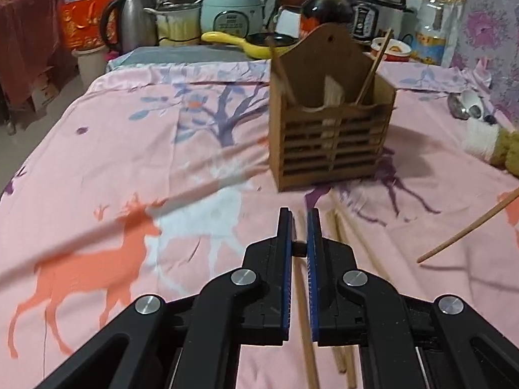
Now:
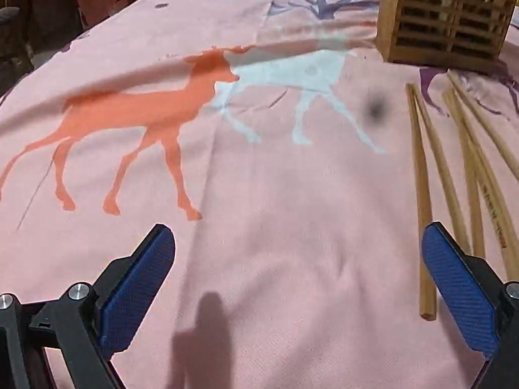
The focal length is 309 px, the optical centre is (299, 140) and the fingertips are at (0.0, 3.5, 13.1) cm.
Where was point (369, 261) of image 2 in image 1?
[271, 370]
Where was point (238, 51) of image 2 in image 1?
[156, 205]
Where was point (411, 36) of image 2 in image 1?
[296, 167]
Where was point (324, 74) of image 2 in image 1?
[226, 216]
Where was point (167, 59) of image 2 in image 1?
[101, 213]
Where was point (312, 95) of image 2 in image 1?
[218, 243]
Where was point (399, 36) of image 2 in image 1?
[285, 169]
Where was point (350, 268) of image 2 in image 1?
[261, 374]
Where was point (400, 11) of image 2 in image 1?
[282, 150]
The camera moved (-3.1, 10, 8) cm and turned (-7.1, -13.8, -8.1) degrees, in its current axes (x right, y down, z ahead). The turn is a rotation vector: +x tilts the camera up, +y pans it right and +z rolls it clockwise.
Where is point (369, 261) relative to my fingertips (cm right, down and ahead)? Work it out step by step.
In image 1: (271, 370)
Lens distortion: too large to triangulate
Depth ≈ 14.5 cm
Right of the camera ≈ 3.5 cm
Down from the camera ≈ 6.1 cm
From the fingertips = (right, down, depth) - fingertips = (3.5, 6.1, 14.5) - (0.0, 3.5, 13.1) = (3.5, 2.6, 1.4) cm
If I closed now, would that point be between the fingertips? no
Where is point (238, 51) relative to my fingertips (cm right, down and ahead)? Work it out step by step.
In image 1: (156, 205)
Lens distortion: too large to triangulate
Depth ≈ 28.6 cm
Right of the camera ≈ -5.9 cm
Down from the camera ≈ -8.7 cm
From the fingertips = (right, down, depth) - fingertips = (-5.9, -8.7, 28.6) - (0.0, 3.5, 13.1) = (-5.9, -12.2, 15.5) cm
If I closed now, would that point be between the fingertips? no
